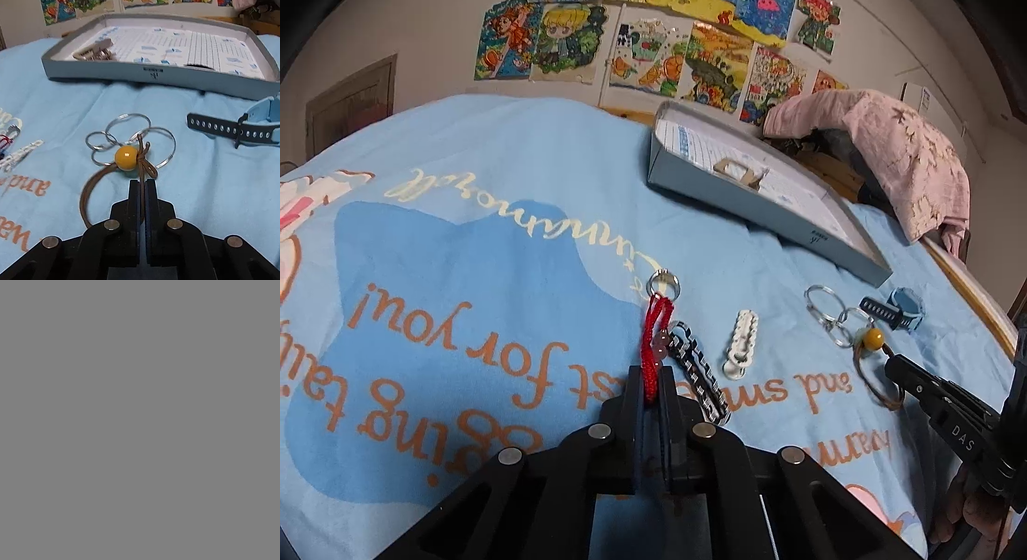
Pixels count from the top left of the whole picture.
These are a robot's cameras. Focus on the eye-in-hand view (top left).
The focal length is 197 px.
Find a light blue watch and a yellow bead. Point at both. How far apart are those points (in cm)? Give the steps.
Light blue watch: pixel (273, 128), depth ~ 13.1 cm
Yellow bead: pixel (126, 156), depth ~ 13.2 cm
Difference in the image plane ~ 11.9 cm
Depth difference = 13.2 - 13.1 = 0.1 cm
Total distance = sqrt(difference in the image plane**2 + depth difference**2) = sqrt(11.9**2 + 0.1**2) = 11.9 cm
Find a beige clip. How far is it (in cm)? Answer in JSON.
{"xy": [95, 51], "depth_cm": 26.7}
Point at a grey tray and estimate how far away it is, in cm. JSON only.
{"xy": [155, 77], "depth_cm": 23.4}
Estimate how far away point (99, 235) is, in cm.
7.0
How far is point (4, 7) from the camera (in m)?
1.01
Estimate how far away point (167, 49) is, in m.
0.31
